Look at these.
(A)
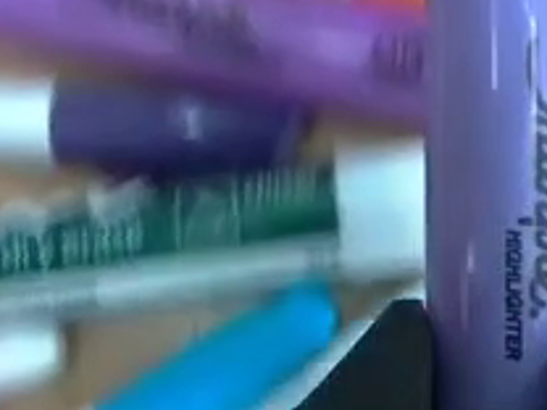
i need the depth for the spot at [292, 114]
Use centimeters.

I'd say 13.5 cm.

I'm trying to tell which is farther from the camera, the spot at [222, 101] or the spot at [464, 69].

Looks like the spot at [222, 101].

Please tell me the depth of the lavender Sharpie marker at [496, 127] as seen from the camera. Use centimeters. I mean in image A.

9.0 cm, roughly.

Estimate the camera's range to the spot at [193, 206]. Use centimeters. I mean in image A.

That's 12.7 cm.

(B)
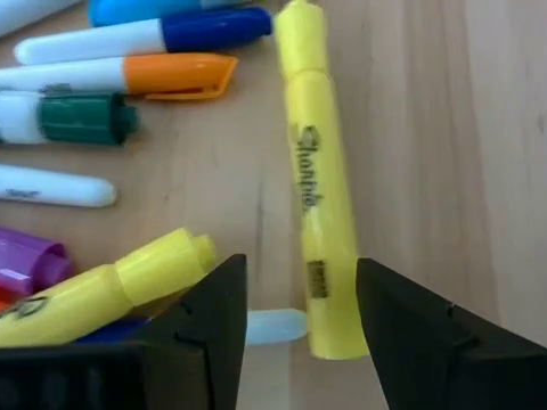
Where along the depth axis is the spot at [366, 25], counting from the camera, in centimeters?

14.4 cm or so.

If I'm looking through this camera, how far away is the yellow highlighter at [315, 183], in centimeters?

The depth is 11.6 cm.

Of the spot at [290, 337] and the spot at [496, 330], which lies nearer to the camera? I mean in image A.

The spot at [496, 330], it seems.

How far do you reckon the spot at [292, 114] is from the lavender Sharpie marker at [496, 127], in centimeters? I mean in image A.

About 4.9 cm.

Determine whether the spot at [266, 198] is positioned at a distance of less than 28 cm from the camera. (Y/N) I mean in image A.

Y

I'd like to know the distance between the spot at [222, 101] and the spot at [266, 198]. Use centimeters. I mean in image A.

Approximately 1.9 cm.

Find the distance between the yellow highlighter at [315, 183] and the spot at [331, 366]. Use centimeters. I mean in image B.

Best guess: 6.2 cm.

